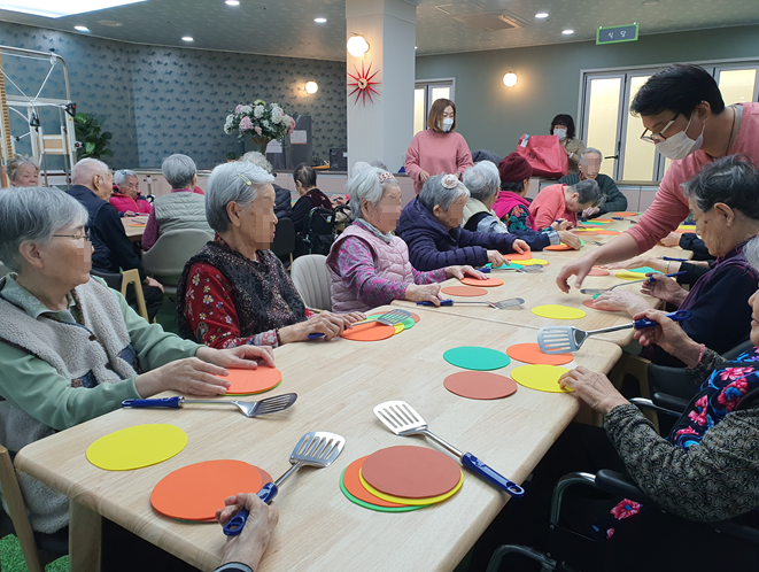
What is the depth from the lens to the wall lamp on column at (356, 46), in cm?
584.6
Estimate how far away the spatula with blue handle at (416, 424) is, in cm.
101.1
